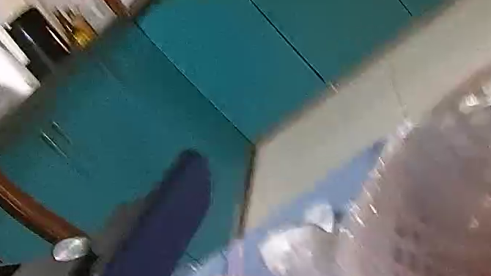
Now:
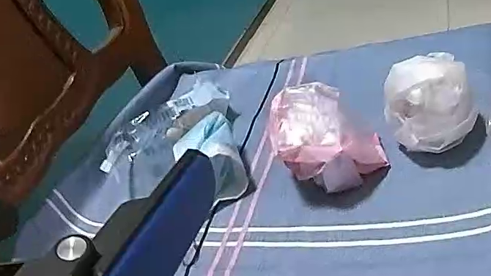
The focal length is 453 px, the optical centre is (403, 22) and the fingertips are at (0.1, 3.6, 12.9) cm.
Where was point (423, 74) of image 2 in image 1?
[280, 248]
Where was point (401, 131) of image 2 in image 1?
out of view
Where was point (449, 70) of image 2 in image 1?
[296, 238]
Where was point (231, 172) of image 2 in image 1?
out of view
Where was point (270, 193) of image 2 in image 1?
out of view
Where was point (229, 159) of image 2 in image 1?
out of view
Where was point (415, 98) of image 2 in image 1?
[283, 271]
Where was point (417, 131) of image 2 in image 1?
out of view
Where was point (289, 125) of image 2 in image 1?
out of view
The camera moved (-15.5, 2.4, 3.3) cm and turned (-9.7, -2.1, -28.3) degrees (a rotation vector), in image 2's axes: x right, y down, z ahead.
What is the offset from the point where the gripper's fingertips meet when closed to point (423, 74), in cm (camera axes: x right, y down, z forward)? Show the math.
Same point in image 1: (280, 248)
Lens distortion: too large to triangulate
Depth by eye ≈ 30.1 cm
Right of the camera = (x − centre x) × depth / focal length = (423 − 403) × 30.1 / 453 = 1.3 cm
Down from the camera = (y − centre y) × depth / focal length = (74 − 22) × 30.1 / 453 = 3.5 cm
From the fingertips = (right, down, depth) − fingertips = (1.3, 3.5, 30.1) − (0.1, 3.6, 12.9) = (1.2, -0.1, 17.2) cm
Between the fingers? no
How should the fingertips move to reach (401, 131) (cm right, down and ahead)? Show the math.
Same point in image 1: out of view, so can't triangulate
Depth by eye ≈ 31.8 cm
Right of the camera ≈ -0.1 cm
Down from the camera ≈ 7.8 cm
From the fingertips = (right, down, depth) − fingertips = (-0.1, 7.8, 31.8) − (0.1, 3.6, 12.9) = (-0.2, 4.2, 18.9) cm
Between the fingers? no
